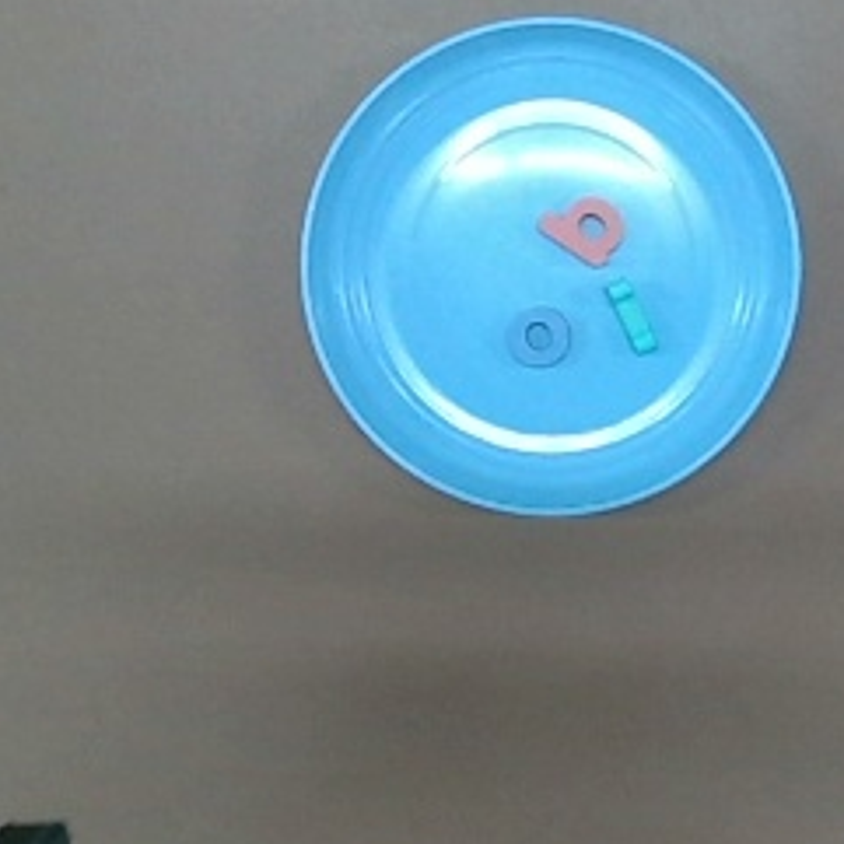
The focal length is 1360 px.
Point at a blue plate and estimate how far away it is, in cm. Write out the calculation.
Location: (467, 450)
Edges: (374, 91), (726, 442)
Size in pixels = sqrt((726 - 374)^2 + (442 - 91)^2) = 497 px
Physical size ≈ 19.7 cm
Distance = focal length * physical size / size in pixels = 1360 * 19.7 / 497 = 53.9 cm
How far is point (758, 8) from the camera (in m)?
0.55
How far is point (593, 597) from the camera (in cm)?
57.2
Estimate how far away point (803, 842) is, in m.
0.58
